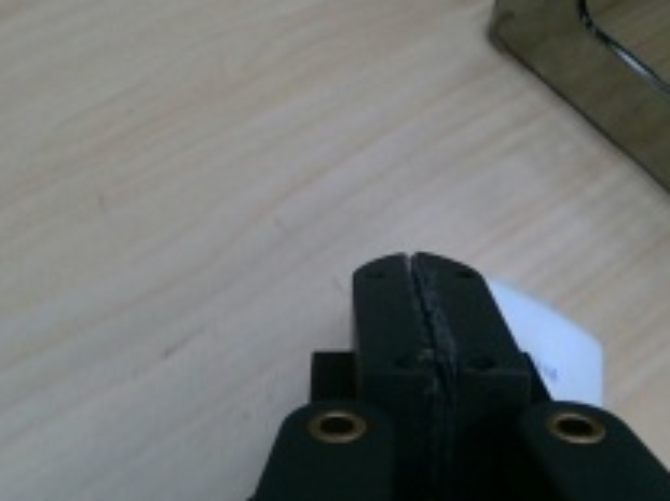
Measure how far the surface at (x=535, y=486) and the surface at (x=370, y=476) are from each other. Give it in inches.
0.6 in.
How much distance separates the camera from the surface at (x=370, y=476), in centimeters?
6.3 cm.
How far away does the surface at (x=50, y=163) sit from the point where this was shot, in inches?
8.3 in.
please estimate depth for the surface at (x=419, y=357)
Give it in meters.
0.080 m.
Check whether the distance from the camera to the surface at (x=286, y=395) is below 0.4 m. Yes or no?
Yes.
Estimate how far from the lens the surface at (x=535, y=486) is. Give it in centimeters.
6.6 cm.
